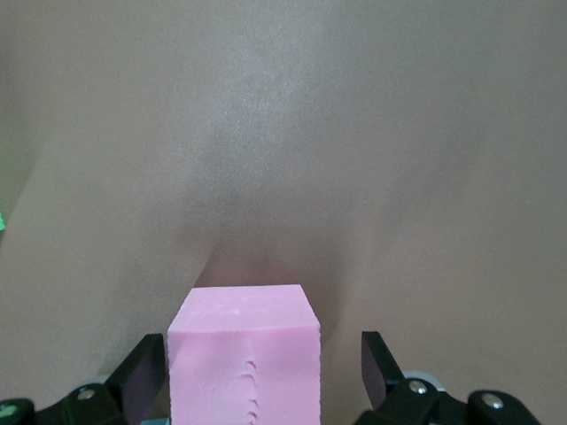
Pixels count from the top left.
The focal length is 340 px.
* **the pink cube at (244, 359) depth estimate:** 14.1 centimeters
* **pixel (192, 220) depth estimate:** 19.6 centimeters
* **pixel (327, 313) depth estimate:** 20.7 centimeters
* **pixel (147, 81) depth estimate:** 18.9 centimeters
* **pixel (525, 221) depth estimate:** 21.5 centimeters
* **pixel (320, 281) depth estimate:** 20.5 centimeters
